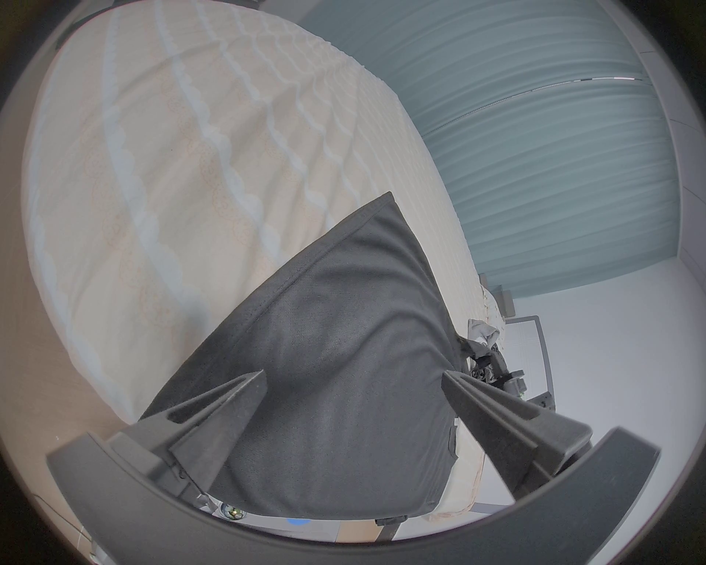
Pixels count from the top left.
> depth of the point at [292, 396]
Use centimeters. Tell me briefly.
About 13cm from the camera.
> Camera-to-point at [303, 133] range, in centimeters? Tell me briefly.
I'd say 20cm.
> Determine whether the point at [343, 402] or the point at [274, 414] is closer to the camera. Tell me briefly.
The point at [274, 414] is in front.
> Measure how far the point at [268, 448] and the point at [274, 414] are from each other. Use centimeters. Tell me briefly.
Close to 3cm.
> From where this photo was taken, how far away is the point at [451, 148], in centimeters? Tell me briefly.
Maybe 114cm.
